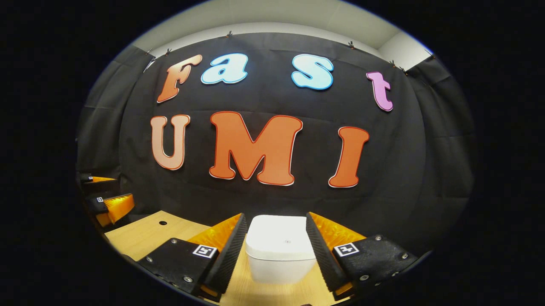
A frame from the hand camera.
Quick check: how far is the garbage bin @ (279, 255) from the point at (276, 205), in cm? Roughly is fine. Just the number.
33
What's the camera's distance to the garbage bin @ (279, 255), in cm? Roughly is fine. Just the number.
21
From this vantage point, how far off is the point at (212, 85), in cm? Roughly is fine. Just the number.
46
